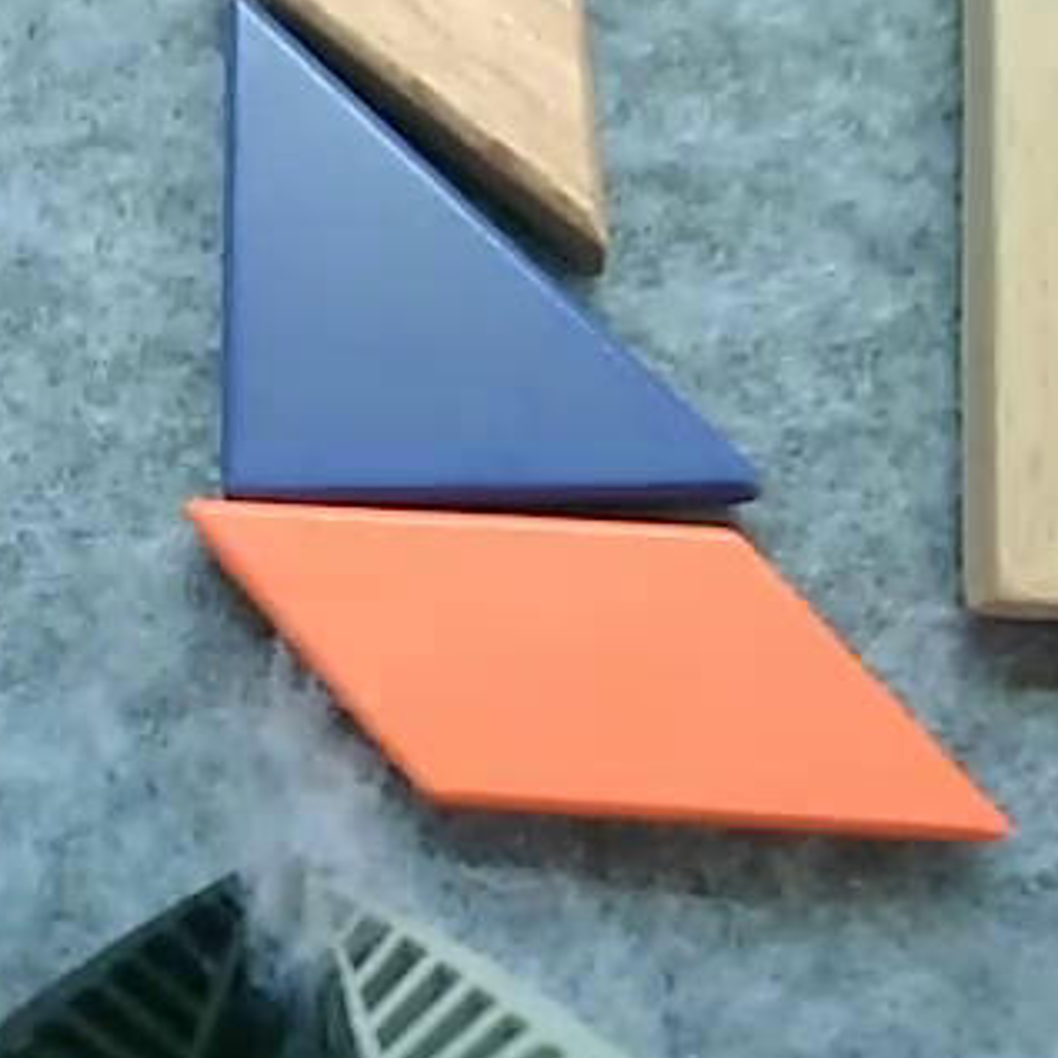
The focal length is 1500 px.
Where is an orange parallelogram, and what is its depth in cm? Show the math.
Location: (599, 672)
Edge pixels: (588, 817), (609, 521)
Apparent size = √((609 - 588)² + (817 - 521)²) = 297 px
True size ≈ 2.5 cm
Distance = focal length × true size / apparent size = 1500 × 2.5 / 297 = 12.6 cm
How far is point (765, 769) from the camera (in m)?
0.12
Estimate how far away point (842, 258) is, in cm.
13.8
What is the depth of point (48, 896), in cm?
13.5
